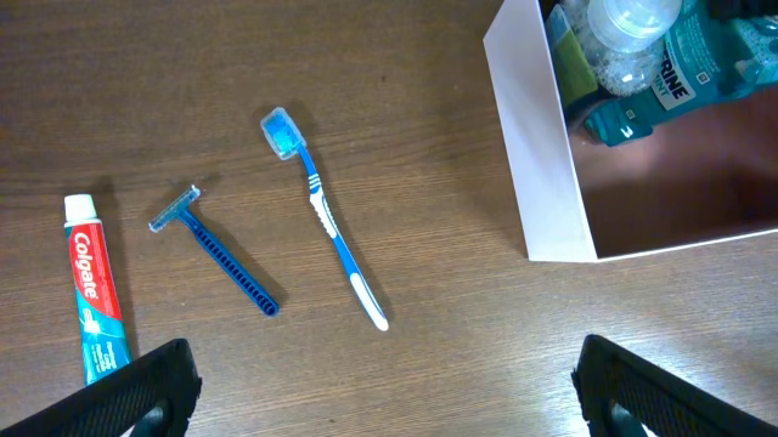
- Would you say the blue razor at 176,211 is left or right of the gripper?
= left
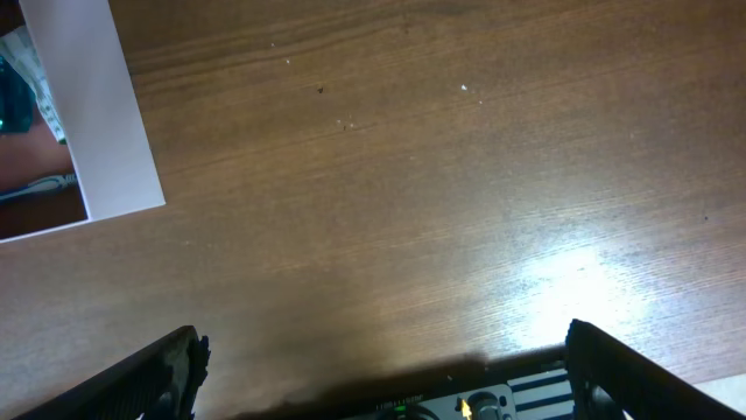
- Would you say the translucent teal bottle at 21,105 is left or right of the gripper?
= left
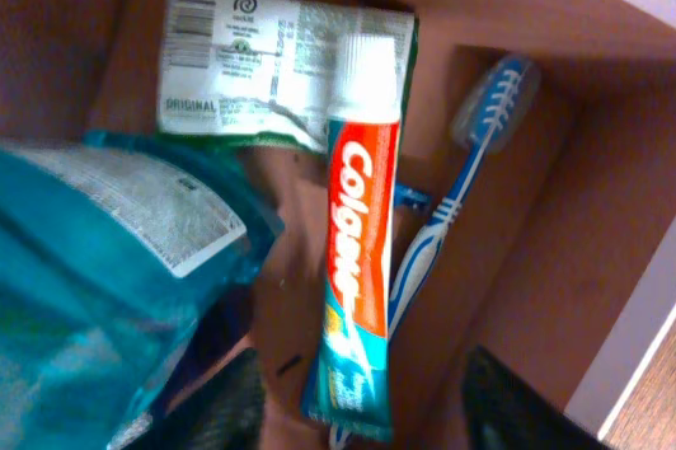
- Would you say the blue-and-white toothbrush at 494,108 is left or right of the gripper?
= right
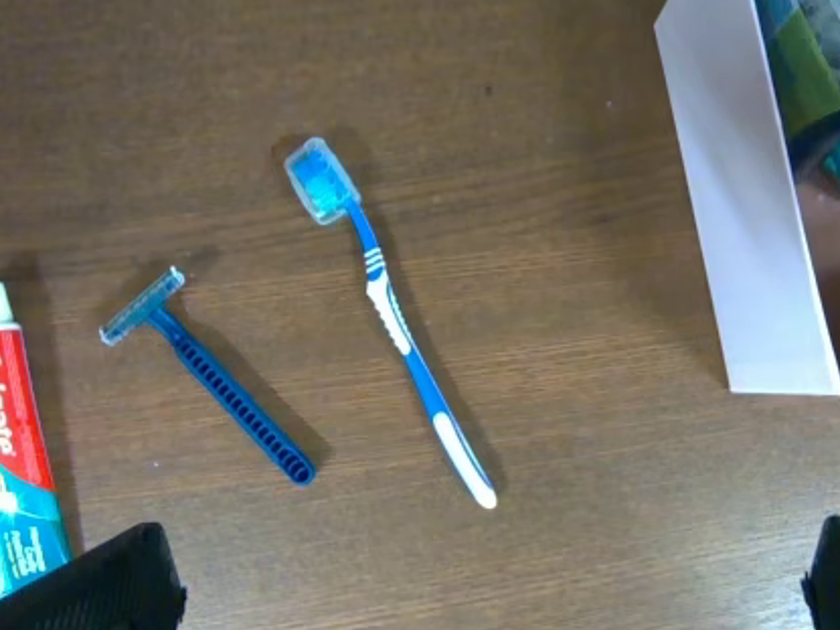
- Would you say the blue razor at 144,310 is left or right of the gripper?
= left
